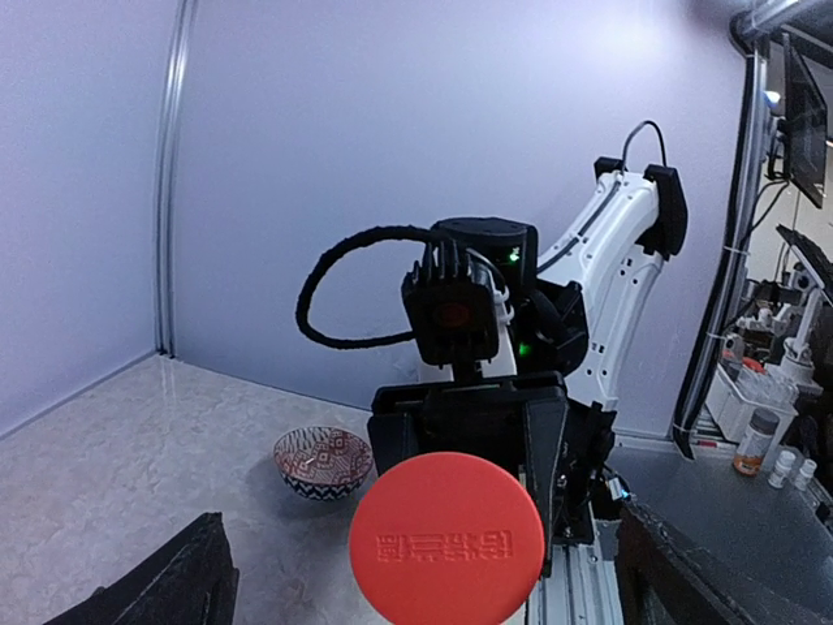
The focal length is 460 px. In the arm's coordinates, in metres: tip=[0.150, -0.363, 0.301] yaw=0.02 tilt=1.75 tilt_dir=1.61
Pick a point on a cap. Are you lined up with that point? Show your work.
Cap: at (447, 533)
Going straight down, the gripper lands at: (412, 604)
Gap right in the image ≈ 0.006 m
Gap up in the image ≈ 0.012 m
Image right, in the arm's axes = (cos(yaw), sin(yaw)) = (cos(0.02), sin(0.02)) = (1.000, 0.020)
Image up, in the arm's axes = (-sin(yaw), cos(yaw)) = (-0.020, 1.000)
Move = gap right × image right + gap up × image up = 0.006 × (1.000, 0.020) + 0.012 × (-0.020, 1.000) = (0.006, 0.012) m
Target = tip + move = (0.150, -0.363) + (0.006, 0.012) = (0.156, -0.351) m
Distance to move = √(0.006² + 0.012²) = 0.013 m
Lined up (within 0.02 m)? 0.013 < 0.02, so yes
